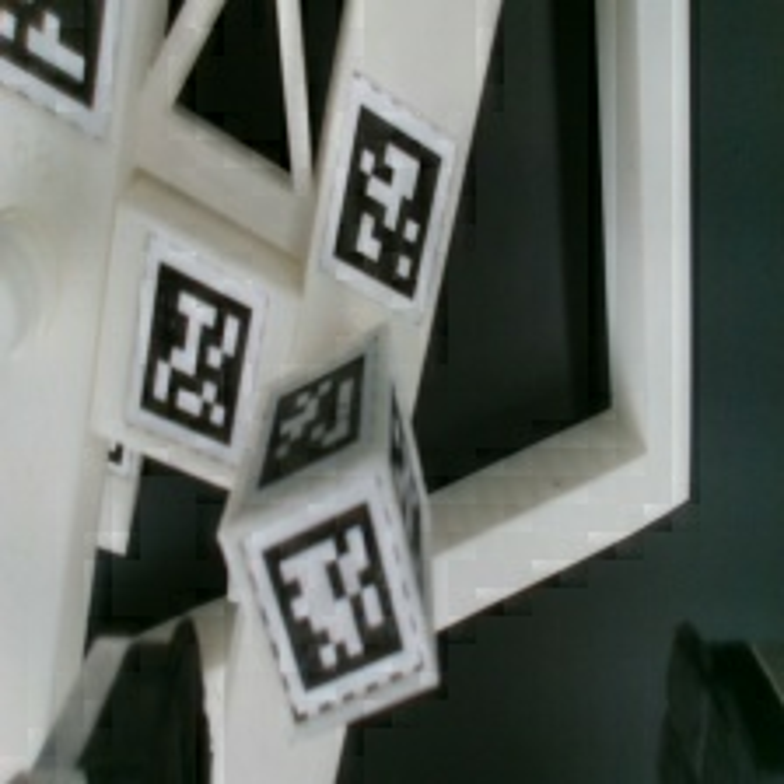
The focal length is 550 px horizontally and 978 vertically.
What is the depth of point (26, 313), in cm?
10.3
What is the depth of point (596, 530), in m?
0.242
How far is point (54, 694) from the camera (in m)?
0.134
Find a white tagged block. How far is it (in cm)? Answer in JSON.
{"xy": [323, 537], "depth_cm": 9.5}
